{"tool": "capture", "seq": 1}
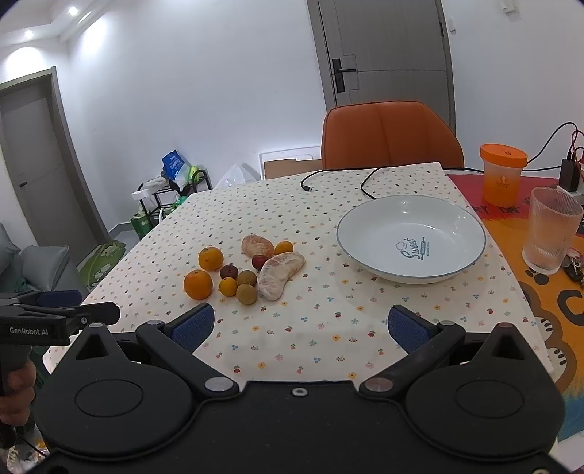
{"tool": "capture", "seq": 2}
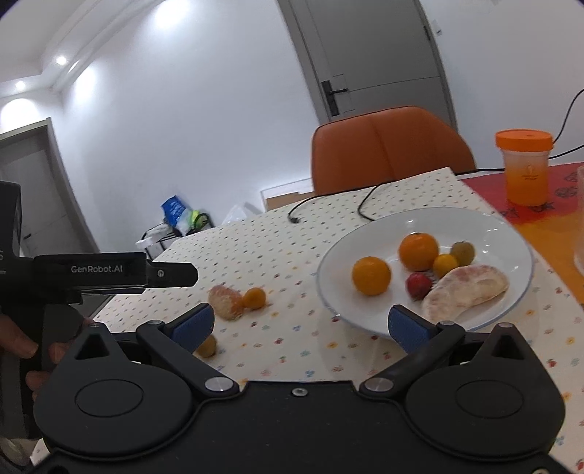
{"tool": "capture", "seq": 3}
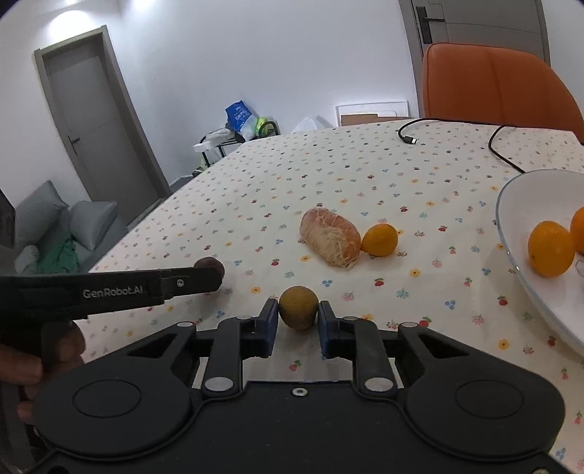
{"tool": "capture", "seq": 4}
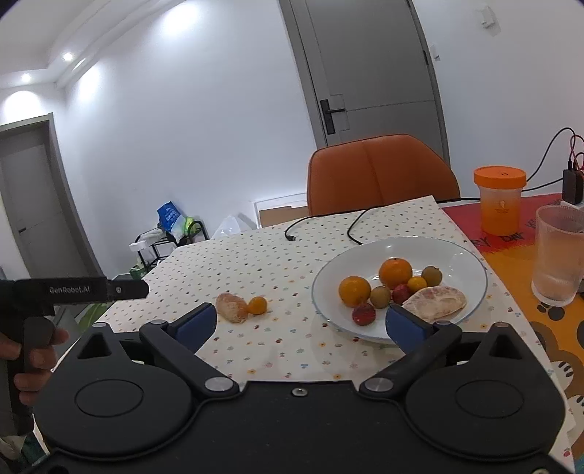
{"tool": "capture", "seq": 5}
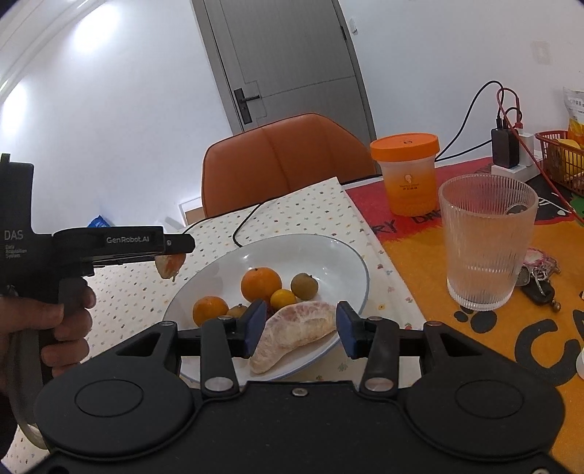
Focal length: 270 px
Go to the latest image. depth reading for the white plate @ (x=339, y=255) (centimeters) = 28
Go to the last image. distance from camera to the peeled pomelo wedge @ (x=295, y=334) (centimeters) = 21
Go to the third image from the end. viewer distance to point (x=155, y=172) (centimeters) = 245
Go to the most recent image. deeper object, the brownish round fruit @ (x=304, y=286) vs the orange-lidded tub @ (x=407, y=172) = orange-lidded tub
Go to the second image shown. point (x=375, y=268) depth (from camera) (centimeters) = 25
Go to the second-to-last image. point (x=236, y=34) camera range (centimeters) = 146
